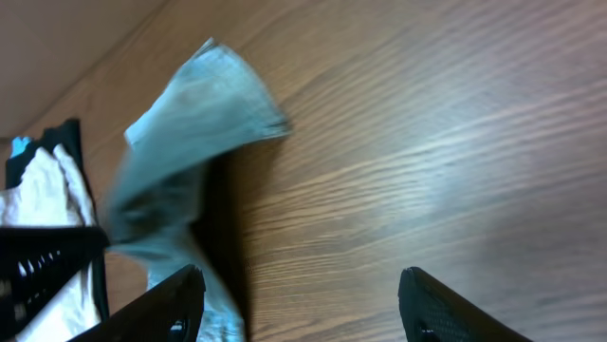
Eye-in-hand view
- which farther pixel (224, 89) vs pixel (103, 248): pixel (224, 89)
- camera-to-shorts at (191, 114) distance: 40 cm
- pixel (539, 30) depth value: 27 cm
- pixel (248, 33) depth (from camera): 43 cm
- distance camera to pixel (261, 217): 42 cm
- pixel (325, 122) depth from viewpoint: 37 cm
